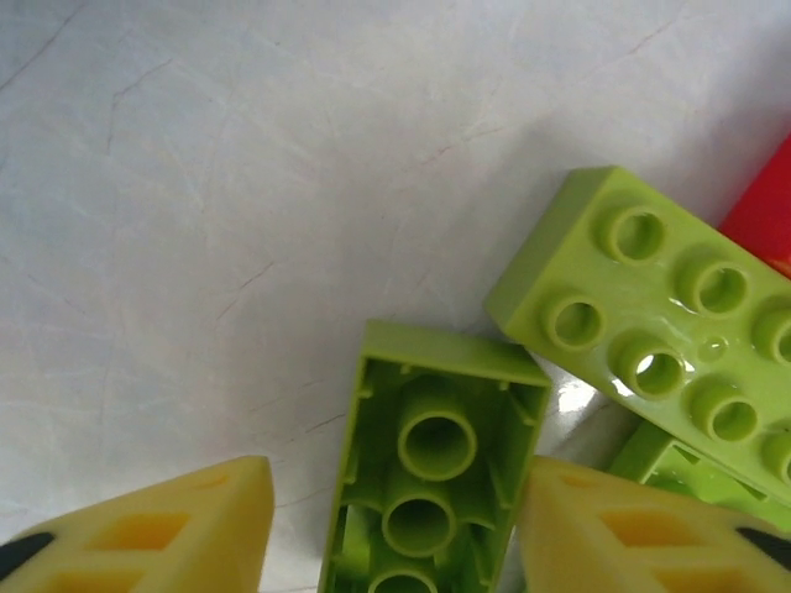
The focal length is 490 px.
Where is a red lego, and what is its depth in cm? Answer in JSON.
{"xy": [757, 222], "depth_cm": 8.5}
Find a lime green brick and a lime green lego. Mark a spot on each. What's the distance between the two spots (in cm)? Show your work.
Lime green brick: at (655, 460), depth ≈ 9.1 cm
Lime green lego: at (446, 413), depth ≈ 8.0 cm
Difference across the image ≈ 4.3 cm
Depth difference = 9.1 − 8.0 = 1.1 cm
Straight-line distance = √(difference across the image² + depth difference²) = √(4.3² + 1.1²) = 4.4 cm
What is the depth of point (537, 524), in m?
0.079
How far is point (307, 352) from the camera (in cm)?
10.1
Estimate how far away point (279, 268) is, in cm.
9.7
